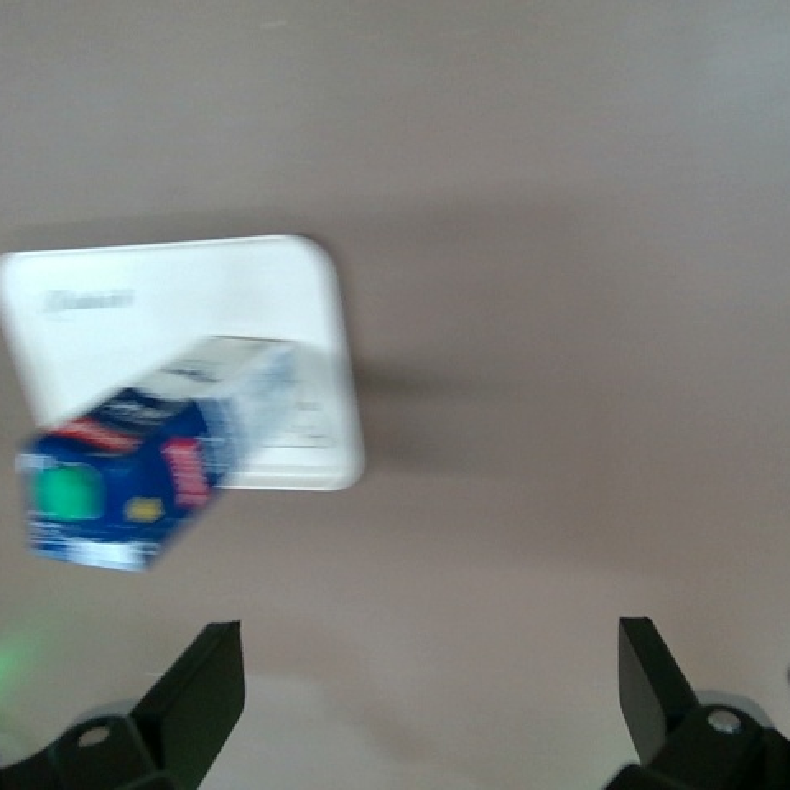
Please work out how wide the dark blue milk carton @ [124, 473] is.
9.3 cm.
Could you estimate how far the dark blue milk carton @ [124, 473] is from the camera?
33.6 cm.
